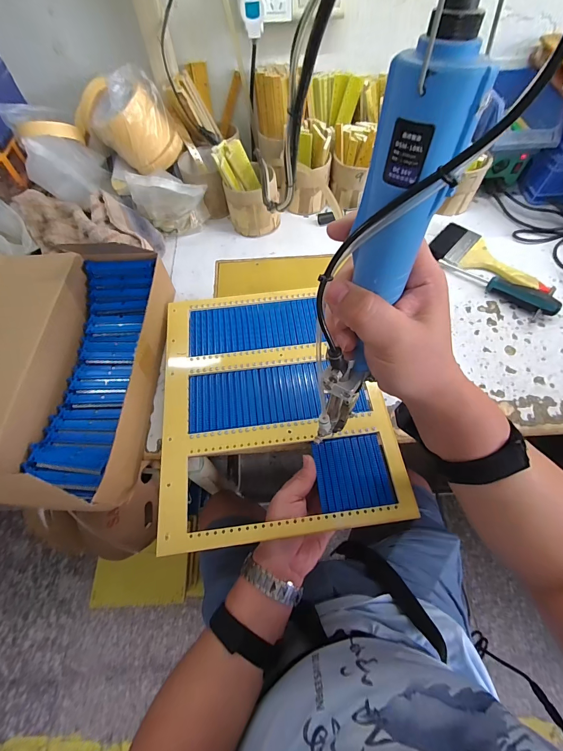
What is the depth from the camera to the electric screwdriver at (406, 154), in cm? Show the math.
Edges: (485, 54), (334, 395)
True size parallel to the image plane ≈ 26.1 cm
Size in pixels = √((485 - 334)² + (395 - 54)²) = 373 px
Focal length ≈ 330 px
Distance from the camera = focal length · true size / size in pixels = 330 · 26.1 / 373 = 23.1 cm
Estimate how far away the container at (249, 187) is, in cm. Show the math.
Edges: (235, 137), (264, 236)
True size parallel to the image plane ≈ 19.3 cm
Size in pixels = √((264 - 235)² + (236 - 137)²) = 103 px
Distance from the camera = focal length · true size / size in pixels = 330 · 19.3 / 103 = 61.8 cm
